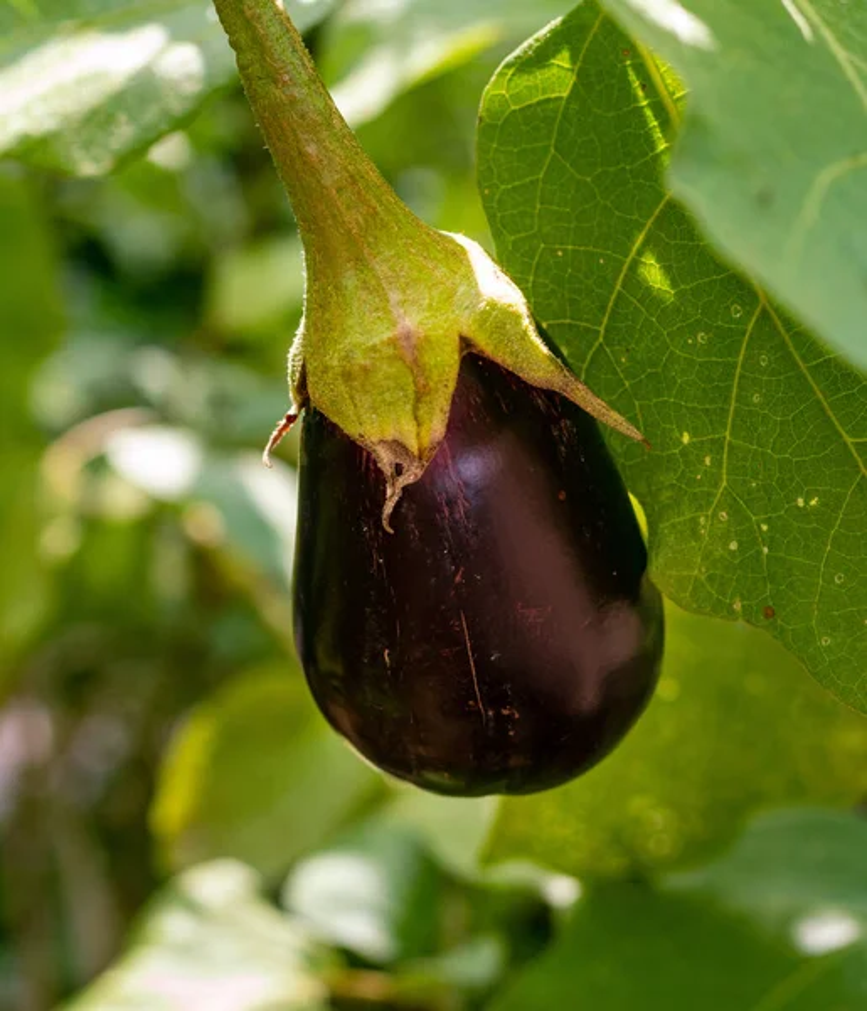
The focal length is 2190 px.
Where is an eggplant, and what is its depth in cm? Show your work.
Location: (478, 597)
Edge pixels: (462, 361), (502, 792)
Size in the image = sqrt((502 - 462)^2 + (792 - 361)^2) = 433 px
Real size ≈ 9.8 cm
Distance from the camera = focal length * real size / size in the image = 2190 * 9.8 / 433 = 49.6 cm
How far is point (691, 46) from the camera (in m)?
0.42
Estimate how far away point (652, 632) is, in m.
0.52
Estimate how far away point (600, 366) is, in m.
0.51
